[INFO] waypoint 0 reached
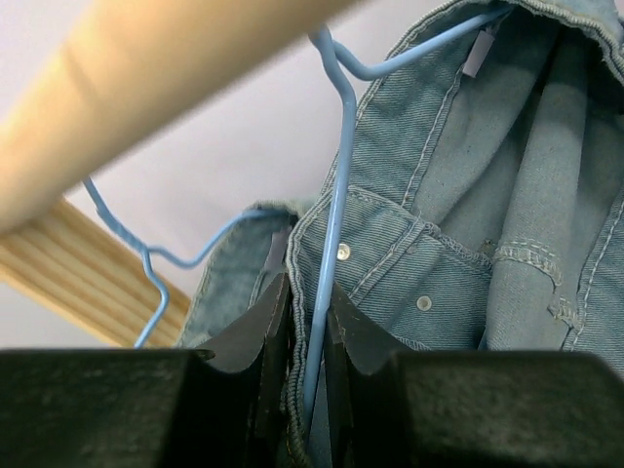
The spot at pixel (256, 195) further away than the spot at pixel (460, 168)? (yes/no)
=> yes
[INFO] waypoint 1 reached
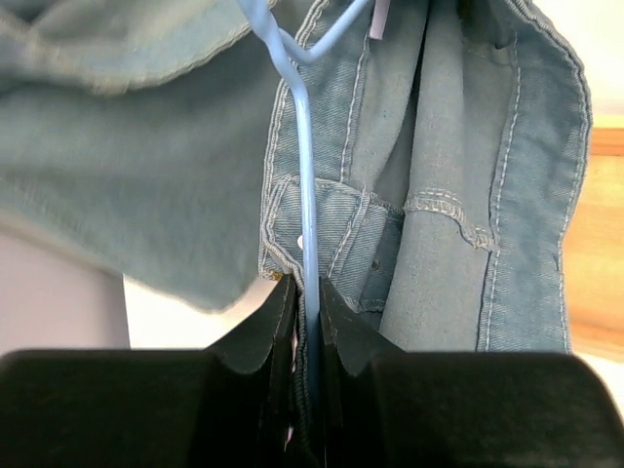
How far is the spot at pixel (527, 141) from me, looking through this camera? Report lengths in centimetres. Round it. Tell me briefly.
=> Looks like 16 cm.
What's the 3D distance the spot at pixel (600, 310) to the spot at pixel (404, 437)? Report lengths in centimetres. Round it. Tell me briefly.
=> Approximately 42 cm.
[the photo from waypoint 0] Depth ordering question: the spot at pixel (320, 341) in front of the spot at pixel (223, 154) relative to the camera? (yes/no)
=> yes
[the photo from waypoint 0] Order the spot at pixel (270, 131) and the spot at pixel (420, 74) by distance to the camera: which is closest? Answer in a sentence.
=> The nearer one is the spot at pixel (420, 74).
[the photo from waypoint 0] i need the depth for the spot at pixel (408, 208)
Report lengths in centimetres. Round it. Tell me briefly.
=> Looks like 17 cm.
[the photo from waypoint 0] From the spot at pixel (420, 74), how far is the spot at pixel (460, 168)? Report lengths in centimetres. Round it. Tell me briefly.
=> roughly 4 cm
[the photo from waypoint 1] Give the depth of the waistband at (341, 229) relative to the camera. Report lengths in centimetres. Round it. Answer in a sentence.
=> It's roughly 14 cm from the lens.
